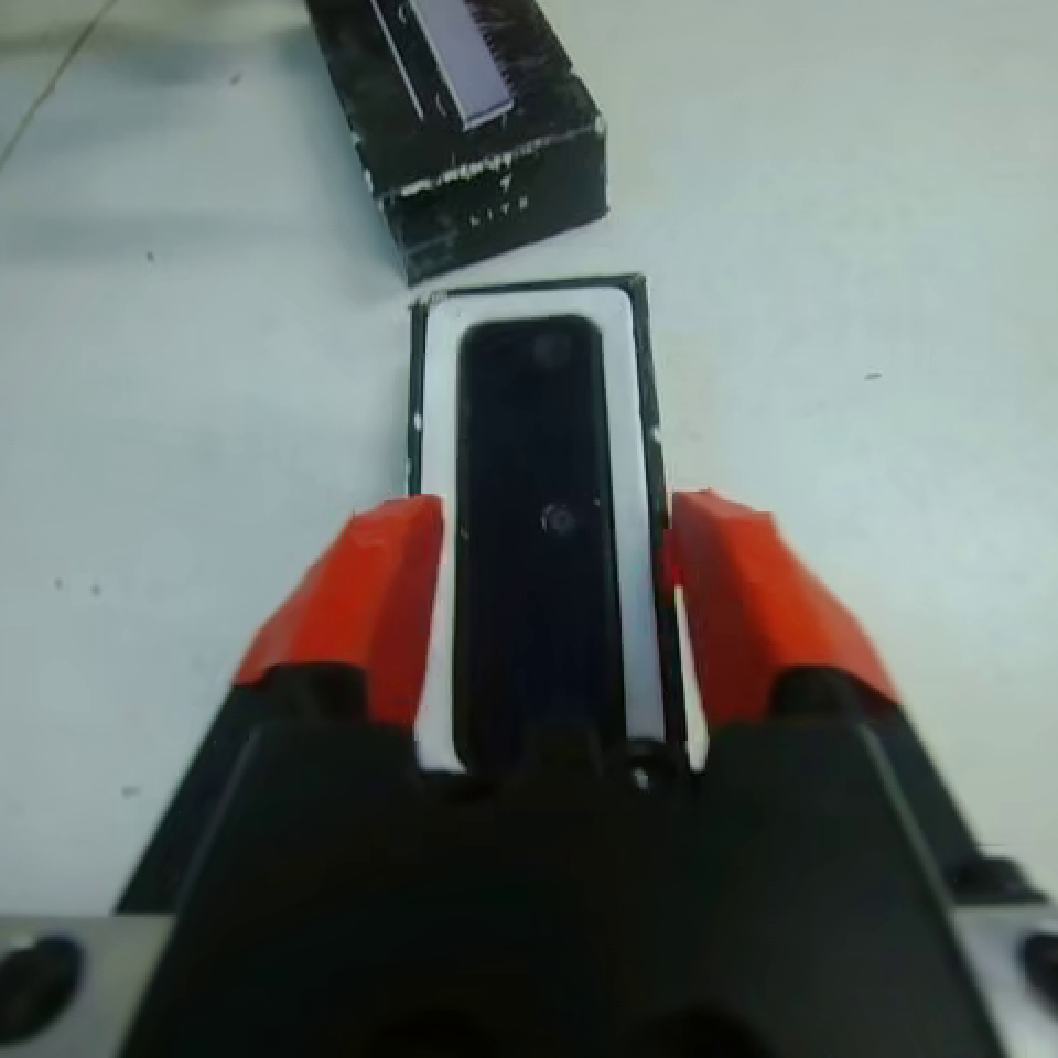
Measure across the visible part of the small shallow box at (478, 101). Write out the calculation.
True size ~ 5.4 cm
Opposite edges: (356, 143), (571, 70)
Size in the image = sqrt((571 - 356)**2 + (143 - 70)**2) = 227 px
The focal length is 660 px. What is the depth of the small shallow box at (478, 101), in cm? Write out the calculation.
Distance = focal length * true size / size in the image = 660 * 5.4 / 227 = 15.7 cm
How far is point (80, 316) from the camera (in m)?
0.172
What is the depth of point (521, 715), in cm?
11.3
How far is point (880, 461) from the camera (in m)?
0.150
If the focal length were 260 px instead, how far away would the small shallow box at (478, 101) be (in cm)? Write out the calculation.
Distance = focal length * true size / size in the image = 260 * 5.4 / 227 = 6.2 cm
